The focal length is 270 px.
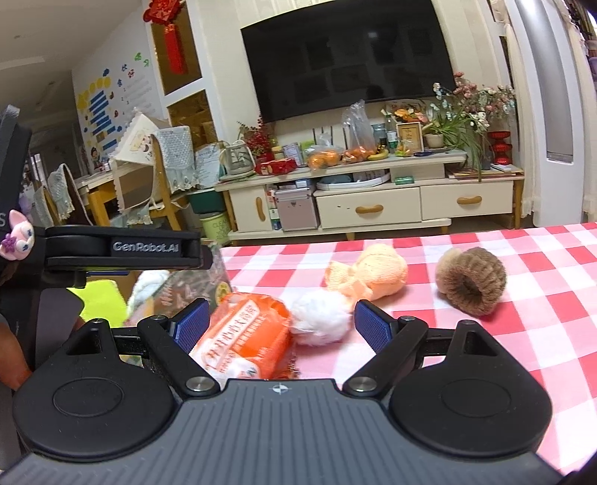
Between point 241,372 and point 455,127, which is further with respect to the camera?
point 455,127

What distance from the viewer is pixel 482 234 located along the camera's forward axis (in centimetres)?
39.7

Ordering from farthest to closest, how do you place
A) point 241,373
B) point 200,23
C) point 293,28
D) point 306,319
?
point 200,23 > point 293,28 > point 306,319 > point 241,373

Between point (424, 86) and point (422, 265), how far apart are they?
1.304m

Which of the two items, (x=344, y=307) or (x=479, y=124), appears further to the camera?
(x=479, y=124)

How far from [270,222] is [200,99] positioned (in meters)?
1.049

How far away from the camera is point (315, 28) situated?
4.135ft

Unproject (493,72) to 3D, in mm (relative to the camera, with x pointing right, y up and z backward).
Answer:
(1197, 922, -1028)

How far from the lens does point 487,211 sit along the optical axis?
110.9cm

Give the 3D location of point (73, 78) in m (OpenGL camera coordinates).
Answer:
(-2.406, 1.781, -2.081)

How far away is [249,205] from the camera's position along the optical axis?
5.282ft

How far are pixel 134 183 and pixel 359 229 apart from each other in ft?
4.520

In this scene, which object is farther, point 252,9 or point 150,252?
point 252,9

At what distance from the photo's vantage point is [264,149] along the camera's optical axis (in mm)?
1650

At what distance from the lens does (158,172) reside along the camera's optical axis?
1554 millimetres

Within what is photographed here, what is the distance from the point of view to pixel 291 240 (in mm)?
1615

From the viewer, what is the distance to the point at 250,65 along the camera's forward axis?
4.862 feet

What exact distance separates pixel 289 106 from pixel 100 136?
206.8cm

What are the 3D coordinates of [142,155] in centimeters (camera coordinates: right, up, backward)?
(-85.9, 48.2, -148.4)

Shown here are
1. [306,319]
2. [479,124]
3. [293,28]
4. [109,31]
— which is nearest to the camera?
[306,319]

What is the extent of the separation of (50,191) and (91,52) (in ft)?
5.447

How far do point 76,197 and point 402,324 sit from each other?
6.310ft

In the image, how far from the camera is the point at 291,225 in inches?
59.88
